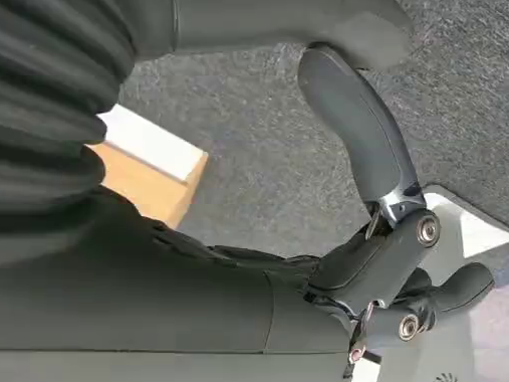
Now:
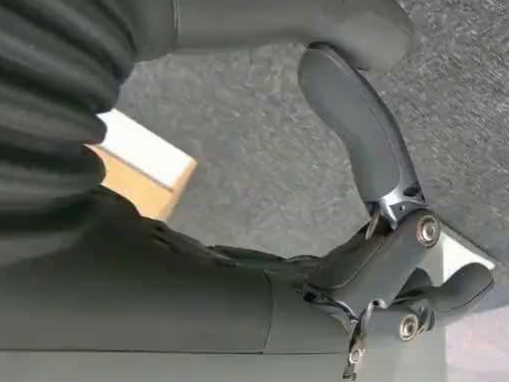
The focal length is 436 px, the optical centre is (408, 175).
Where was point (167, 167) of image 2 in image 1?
[178, 161]
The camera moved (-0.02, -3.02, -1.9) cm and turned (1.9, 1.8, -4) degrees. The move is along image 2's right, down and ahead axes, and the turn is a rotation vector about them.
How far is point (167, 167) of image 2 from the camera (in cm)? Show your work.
In image 1: (178, 161)
Lens distortion: small
Corrected for the turn = (178, 161) rotated by (-1.9, -1.8, 4) degrees = (162, 159)
Shift in y = 159 - 167 = -8 px, too small to triangulate
Depth ≈ 169.6 cm
